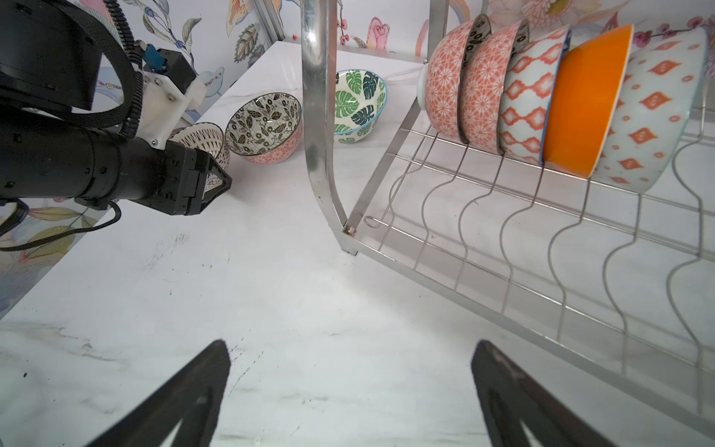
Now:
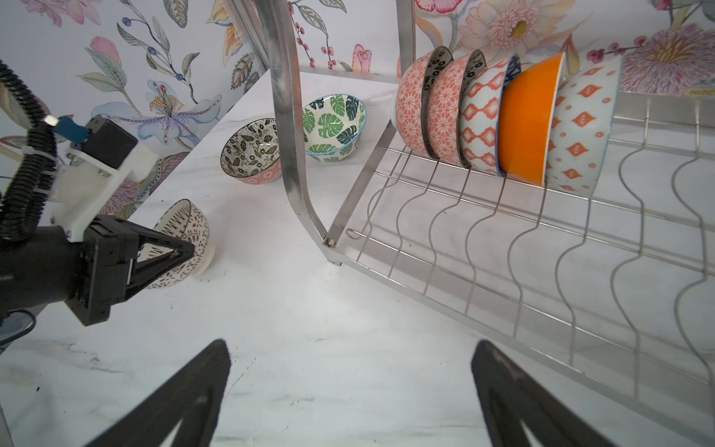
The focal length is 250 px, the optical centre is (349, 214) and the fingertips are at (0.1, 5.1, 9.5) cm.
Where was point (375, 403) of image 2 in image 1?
[394, 405]
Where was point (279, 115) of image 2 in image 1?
[308, 76]
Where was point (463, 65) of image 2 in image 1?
[511, 34]
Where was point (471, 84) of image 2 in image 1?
[517, 58]
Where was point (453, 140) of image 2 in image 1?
[493, 121]
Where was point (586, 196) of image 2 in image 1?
[637, 191]
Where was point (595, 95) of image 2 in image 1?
[672, 73]
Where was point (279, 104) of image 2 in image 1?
[309, 62]
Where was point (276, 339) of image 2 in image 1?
[285, 332]
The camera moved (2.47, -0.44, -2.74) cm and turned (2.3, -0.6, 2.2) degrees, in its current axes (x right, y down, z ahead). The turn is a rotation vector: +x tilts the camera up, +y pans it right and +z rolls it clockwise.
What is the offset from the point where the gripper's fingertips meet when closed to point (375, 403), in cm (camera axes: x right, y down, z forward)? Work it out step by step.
Same point in image 1: (394, 405)
Lens distortion: small
With the camera's turn undone = (394, 405) rotated by (-2.3, 0.6, -2.2) degrees = (406, 420)
Disparity in x = 406 - 375 = 31 px
Pixels from centre = 406 - 349 = 57 px
Depth = (focal length * move right - pixels from centre * move ahead) / disparity = (250 * 2.47 - 57 * (-2.74)) / 31 = (617.5 - (-156.18)) / 31 = 773.68 / 31 = 25.0 cm
Right of the camera ≈ 2.6 cm
Down from the camera ≈ 17.6 cm
Offset = (right, down, depth) - fingertips = (2.6, 17.6, 25.0) - (0.1, 5.1, 9.5) = (2.5, 12.5, 15.5) cm
Would closing now pinch that exact spot? no
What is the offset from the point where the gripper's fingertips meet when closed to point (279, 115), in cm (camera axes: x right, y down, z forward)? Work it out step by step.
Same point in image 1: (308, 76)
Lens distortion: small
With the camera's turn undone = (308, 76) rotated by (-2.3, 0.6, -2.2) degrees = (307, 91)
Disparity in x = 307 - 279 = 28 px
Pixels from centre = 307 - 349 = -42 px
Depth = (focal length * move right - pixels from centre * move ahead) / disparity = (250 * 2.47 - (-42) * (-2.74)) / 28 = (617.5 - 115.08) / 28 = 502.42 / 28 = 17.9 cm
Right of the camera ≈ -5.0 cm
Down from the camera ≈ -6.6 cm
Offset = (right, down, depth) - fingertips = (-5.0, -6.6, 17.9) - (0.1, 5.1, 9.5) = (-5.1, -11.7, 8.4) cm
Would closing now pinch that exact spot? no
